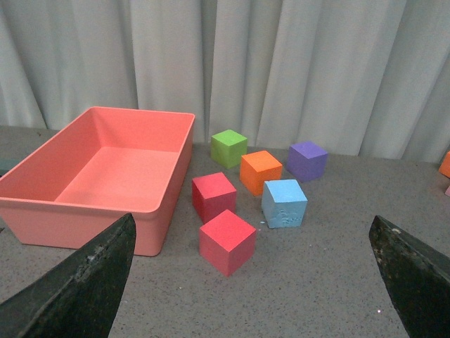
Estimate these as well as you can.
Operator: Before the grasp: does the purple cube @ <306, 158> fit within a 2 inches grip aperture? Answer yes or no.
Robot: no
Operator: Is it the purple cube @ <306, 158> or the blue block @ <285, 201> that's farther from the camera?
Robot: the purple cube
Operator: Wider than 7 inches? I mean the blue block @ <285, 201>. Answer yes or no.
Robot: no
